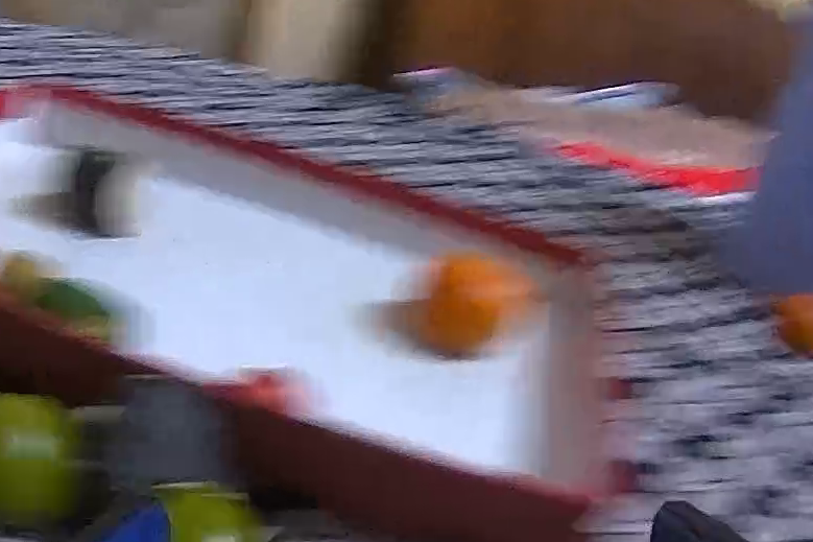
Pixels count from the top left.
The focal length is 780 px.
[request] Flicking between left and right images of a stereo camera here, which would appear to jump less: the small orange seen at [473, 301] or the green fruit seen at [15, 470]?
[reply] The small orange
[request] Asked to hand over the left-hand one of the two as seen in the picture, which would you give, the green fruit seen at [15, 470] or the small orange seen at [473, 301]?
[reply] The green fruit
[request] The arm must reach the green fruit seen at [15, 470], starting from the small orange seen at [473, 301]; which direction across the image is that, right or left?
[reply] Left
